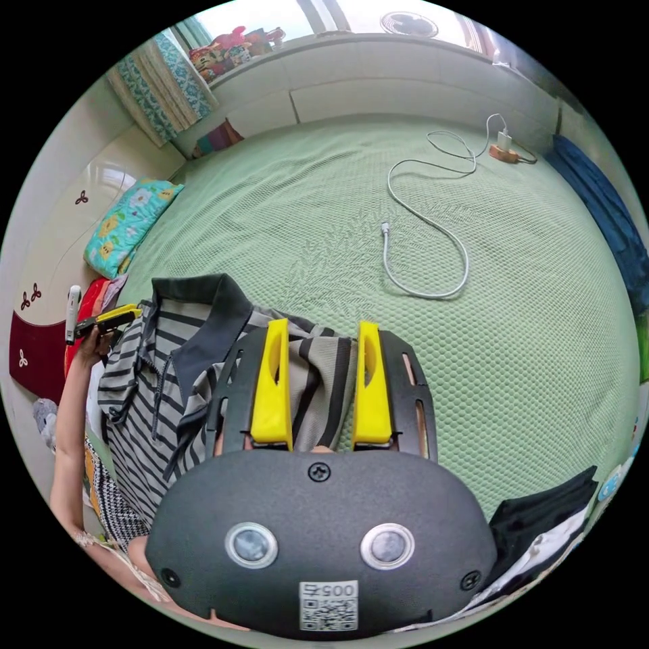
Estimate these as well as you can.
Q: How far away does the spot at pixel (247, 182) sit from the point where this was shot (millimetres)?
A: Measured from the camera, the spot at pixel (247, 182) is 383 millimetres away.
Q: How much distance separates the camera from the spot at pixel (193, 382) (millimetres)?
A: Along the camera's viewing axis, the spot at pixel (193, 382) is 193 millimetres out.
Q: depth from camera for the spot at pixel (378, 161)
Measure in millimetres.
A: Measured from the camera, the spot at pixel (378, 161) is 307 millimetres away.
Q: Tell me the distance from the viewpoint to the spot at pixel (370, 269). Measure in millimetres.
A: The photo places the spot at pixel (370, 269) at a depth of 211 millimetres.
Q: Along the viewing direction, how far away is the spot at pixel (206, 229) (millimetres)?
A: Along the camera's viewing axis, the spot at pixel (206, 229) is 336 millimetres out.
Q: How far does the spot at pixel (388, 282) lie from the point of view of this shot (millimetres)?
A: The z-distance from the camera to the spot at pixel (388, 282) is 199 millimetres.
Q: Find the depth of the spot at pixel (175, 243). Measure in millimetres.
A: The camera is separated from the spot at pixel (175, 243) by 368 millimetres.
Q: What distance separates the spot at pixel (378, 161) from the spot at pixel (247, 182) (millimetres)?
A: The distance of the spot at pixel (378, 161) from the spot at pixel (247, 182) is about 329 millimetres.
